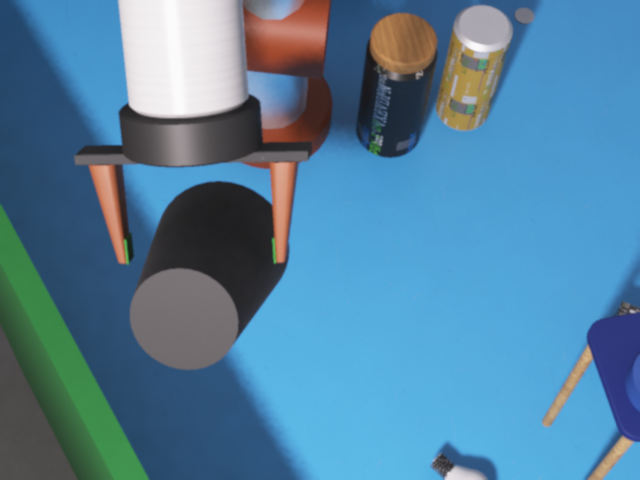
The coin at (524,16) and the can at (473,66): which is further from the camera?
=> the coin
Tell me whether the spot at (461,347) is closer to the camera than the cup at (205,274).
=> no
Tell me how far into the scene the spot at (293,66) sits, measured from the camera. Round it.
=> 40 inches
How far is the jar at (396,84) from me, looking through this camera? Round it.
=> 41 inches
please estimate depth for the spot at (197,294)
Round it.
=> 25 inches
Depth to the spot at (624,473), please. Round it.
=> 40 inches
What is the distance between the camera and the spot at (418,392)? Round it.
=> 41 inches
